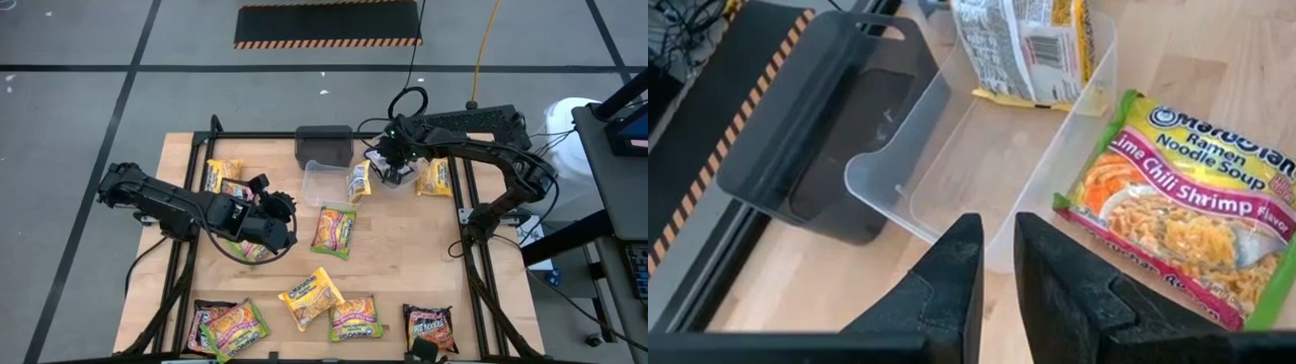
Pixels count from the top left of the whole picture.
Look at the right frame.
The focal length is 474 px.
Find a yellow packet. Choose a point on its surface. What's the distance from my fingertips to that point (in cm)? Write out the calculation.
Where the fingertips would meet: pixel (1003, 239), depth ≈ 11.0 cm
Yellow packet: pixel (1022, 14), depth ≈ 32.0 cm
Forward = object depth − fingertip depth = 32.0 − 11.0 = 21.0 cm
Right of the fingertips ≈ 3.2 cm
Down from the fingertips ≈ -11.5 cm
Total distance = √(forward² + right² + down²) = √(21.0² + 3.2² + (-11.5)²) = 24.2 cm
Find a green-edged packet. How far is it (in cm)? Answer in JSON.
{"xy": [1204, 205], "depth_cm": 28.6}
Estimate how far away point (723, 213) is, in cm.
172.0
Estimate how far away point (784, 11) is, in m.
2.120
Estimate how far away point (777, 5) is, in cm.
217.5
